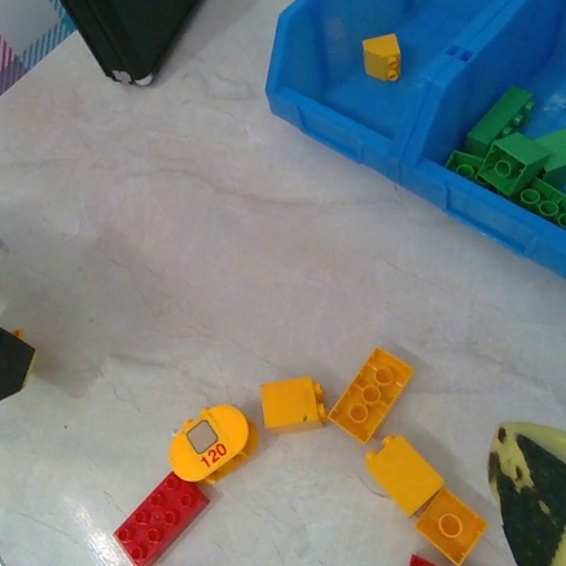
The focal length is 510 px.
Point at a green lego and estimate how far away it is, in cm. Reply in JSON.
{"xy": [507, 118], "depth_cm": 41.6}
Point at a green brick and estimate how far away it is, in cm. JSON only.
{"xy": [514, 159], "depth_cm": 38.0}
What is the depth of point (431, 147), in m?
0.392
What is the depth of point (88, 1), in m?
0.501
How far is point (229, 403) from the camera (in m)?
0.405
